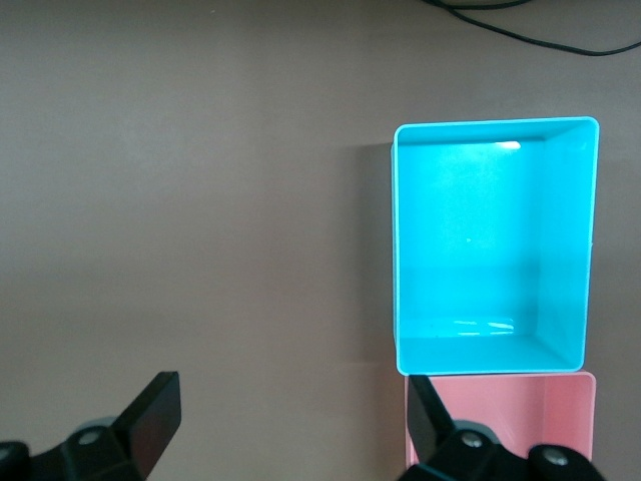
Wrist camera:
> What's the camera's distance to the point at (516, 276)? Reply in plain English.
58.0 cm from the camera.
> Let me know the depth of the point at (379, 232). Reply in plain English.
The camera is 58.0 cm from the point at (379, 232).
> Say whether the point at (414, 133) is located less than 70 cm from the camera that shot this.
yes
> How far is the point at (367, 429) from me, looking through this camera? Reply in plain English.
It's about 62.3 cm away.
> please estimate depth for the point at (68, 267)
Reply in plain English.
About 60.7 cm from the camera.
